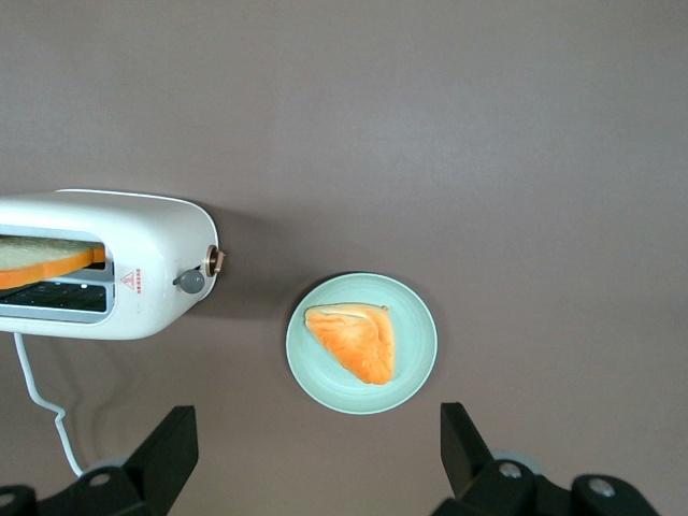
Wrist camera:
measured depth of the spot at (599, 349): 0.578 metres.
the spot at (158, 100) z distance from camera: 0.508 metres.
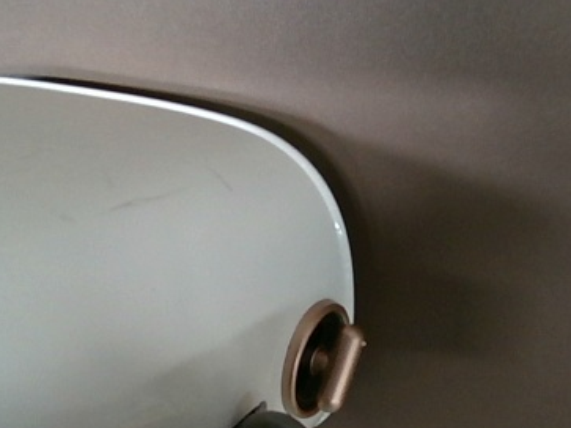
measured depth of the spot at (233, 115): 0.238 metres.
the spot at (523, 167) z distance from camera: 0.184 metres.
